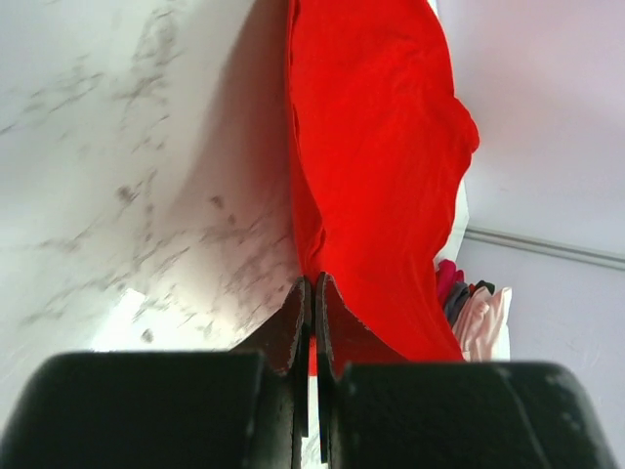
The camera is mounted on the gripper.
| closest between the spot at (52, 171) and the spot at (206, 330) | the spot at (52, 171) |
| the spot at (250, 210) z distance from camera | 0.276 m |
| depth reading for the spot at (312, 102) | 0.310 m |
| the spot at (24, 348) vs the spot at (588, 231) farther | the spot at (588, 231) |
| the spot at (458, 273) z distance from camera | 0.722 m |
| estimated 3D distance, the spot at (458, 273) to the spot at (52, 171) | 0.682 m |
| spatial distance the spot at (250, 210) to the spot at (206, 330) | 0.089 m |
